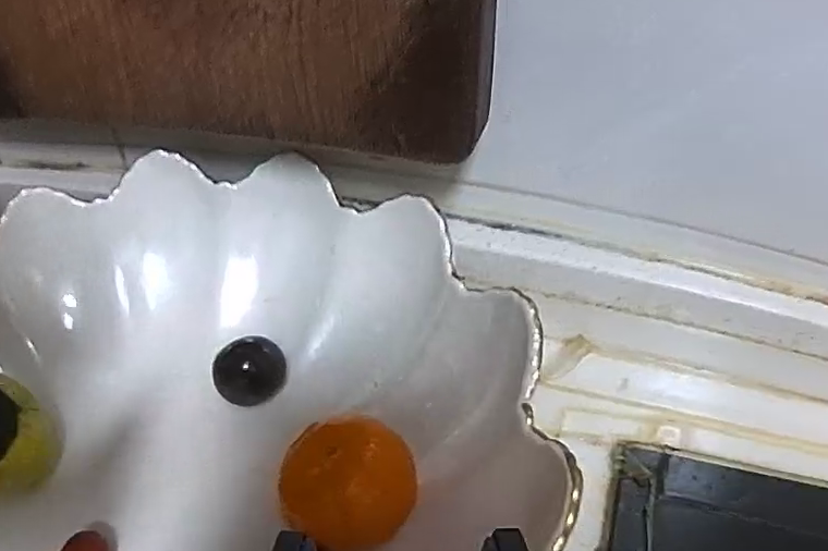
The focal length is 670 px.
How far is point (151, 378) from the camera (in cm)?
27.2
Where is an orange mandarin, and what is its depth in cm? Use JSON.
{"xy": [348, 486], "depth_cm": 20.2}
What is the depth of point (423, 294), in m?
0.243
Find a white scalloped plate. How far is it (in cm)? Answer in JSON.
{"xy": [171, 273], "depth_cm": 28.3}
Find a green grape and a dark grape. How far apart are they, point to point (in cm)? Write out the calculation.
Green grape: pixel (29, 453), depth ≈ 22.4 cm
Dark grape: pixel (250, 368), depth ≈ 25.0 cm
Gap across the image ≈ 8.8 cm
Depth gap = 25.0 − 22.4 = 2.6 cm
Distance = √(gap across the image² + depth gap²) = √(8.8² + 2.6²) = 9.2 cm
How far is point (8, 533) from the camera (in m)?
0.227
